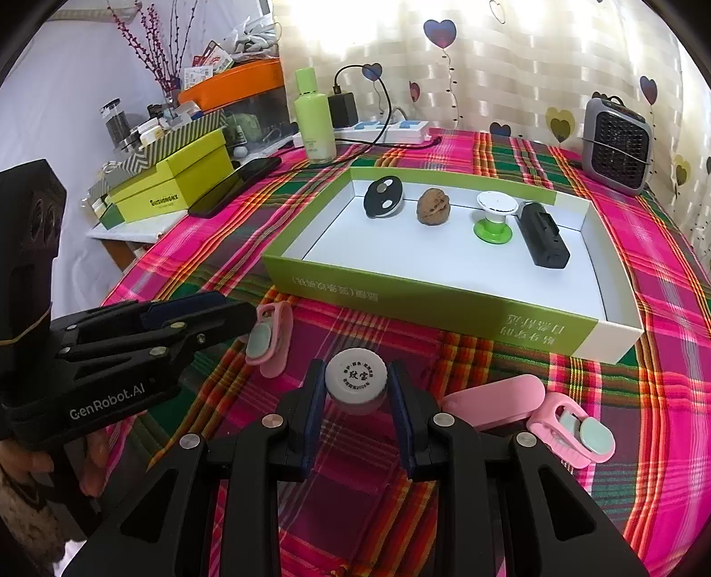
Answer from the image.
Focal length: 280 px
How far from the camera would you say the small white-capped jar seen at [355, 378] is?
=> Roughly 11.0 centimetres.
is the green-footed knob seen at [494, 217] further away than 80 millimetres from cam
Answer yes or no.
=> Yes.
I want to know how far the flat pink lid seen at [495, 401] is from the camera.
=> Roughly 9.8 centimetres.
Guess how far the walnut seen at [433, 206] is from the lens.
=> Roughly 20.8 centimetres.
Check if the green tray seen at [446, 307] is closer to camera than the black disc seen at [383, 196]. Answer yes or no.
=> Yes.
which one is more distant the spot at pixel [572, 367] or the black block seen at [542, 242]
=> The black block seen at [542, 242].
